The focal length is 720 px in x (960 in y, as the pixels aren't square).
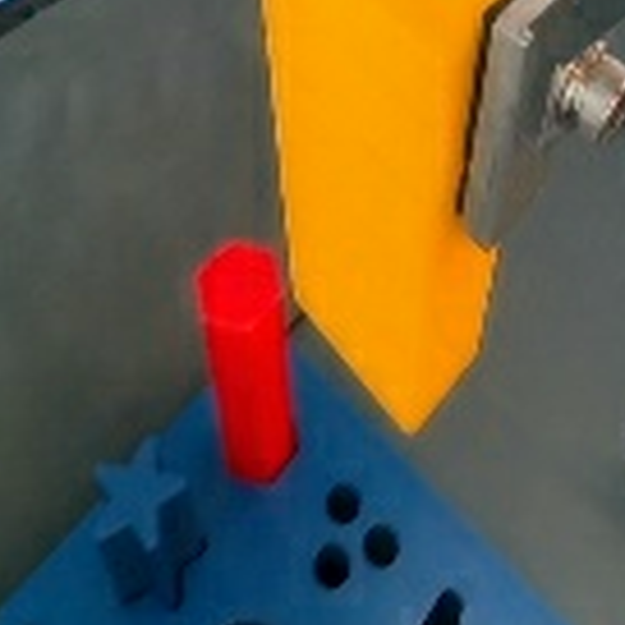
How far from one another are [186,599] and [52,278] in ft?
0.516

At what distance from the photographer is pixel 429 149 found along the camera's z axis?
0.115 metres

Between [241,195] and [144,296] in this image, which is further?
[241,195]

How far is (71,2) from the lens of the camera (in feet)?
1.372

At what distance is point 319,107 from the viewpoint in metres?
0.136

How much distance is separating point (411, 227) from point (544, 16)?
0.040 metres

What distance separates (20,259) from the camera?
408 mm

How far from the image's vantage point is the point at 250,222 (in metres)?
0.480

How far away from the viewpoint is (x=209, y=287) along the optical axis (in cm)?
32.8

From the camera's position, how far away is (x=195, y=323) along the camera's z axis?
0.463 m

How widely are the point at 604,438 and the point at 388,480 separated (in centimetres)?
15.9

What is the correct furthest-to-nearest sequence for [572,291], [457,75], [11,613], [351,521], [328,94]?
[572,291] > [351,521] > [11,613] > [328,94] > [457,75]

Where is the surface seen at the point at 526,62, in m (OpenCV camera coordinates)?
(0.030, -0.027, 0.099)

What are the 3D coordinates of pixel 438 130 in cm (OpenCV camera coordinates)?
(2.0, -2.2, 11.2)

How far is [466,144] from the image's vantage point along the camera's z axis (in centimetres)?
11.8

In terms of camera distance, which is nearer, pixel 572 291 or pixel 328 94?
pixel 328 94

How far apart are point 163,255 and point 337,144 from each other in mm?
327

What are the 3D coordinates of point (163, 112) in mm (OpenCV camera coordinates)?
(-93, -94, 448)

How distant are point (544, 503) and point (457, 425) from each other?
2.52 inches

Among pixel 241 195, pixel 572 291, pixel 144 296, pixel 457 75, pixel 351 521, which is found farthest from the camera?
pixel 572 291

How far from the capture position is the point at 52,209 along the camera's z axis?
41.6 centimetres

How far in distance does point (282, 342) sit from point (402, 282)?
203 mm

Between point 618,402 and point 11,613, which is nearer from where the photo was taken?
point 11,613
